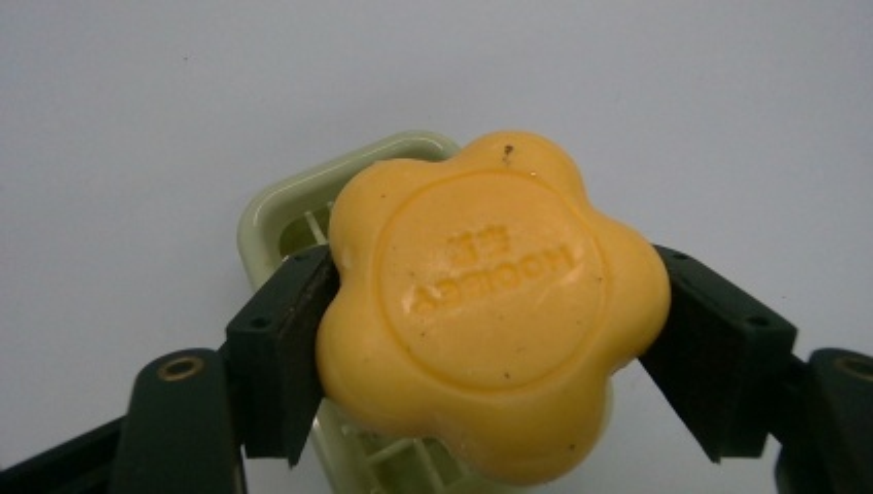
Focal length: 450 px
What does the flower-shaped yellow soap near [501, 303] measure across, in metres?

About 0.055 m

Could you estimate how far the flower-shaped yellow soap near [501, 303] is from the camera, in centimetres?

About 6.6 cm

